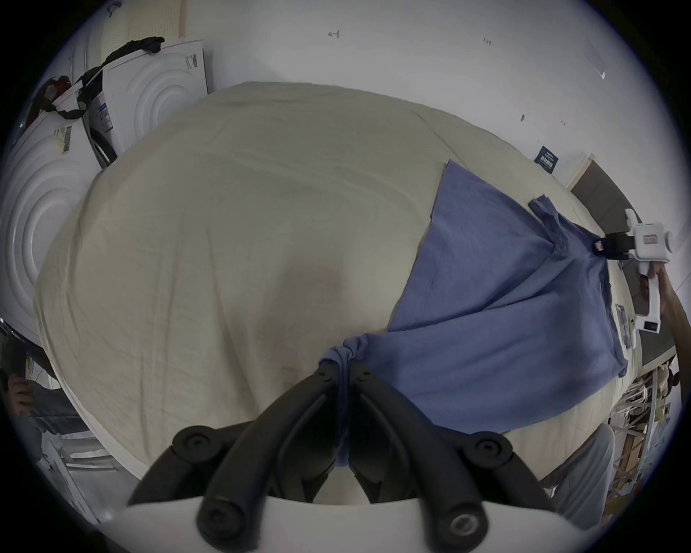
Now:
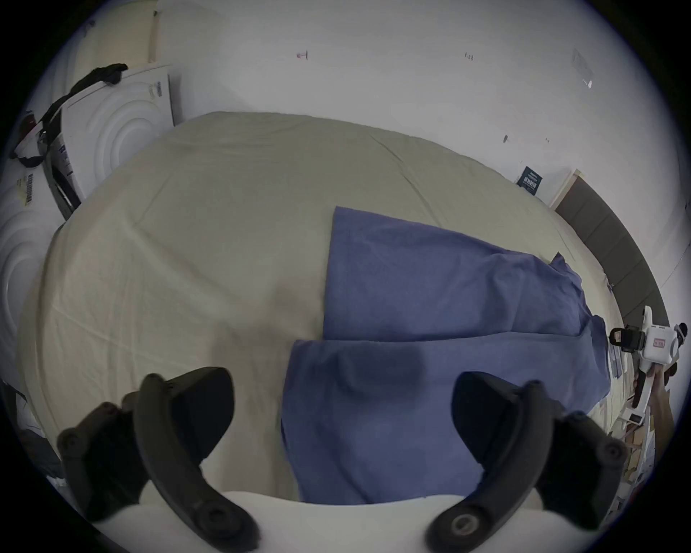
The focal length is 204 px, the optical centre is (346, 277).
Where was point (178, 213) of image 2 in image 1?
[252, 136]
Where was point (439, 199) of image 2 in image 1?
[461, 150]
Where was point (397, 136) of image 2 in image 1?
[422, 107]
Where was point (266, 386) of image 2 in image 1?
[353, 222]
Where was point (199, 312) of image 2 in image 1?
[291, 182]
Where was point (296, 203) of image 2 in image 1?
[354, 135]
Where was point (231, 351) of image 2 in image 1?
[322, 202]
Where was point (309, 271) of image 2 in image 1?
[374, 168]
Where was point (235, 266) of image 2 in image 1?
[317, 161]
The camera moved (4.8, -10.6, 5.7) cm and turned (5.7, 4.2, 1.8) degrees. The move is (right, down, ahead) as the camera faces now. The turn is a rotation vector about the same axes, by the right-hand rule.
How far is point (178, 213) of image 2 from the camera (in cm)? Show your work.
Match in image 1: (252, 136)
Lens distortion: too large to triangulate
Depth ≈ 19.8 cm
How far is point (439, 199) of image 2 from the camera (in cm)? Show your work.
Match in image 1: (461, 150)
Lens distortion: too large to triangulate
Depth ≈ 32.3 cm
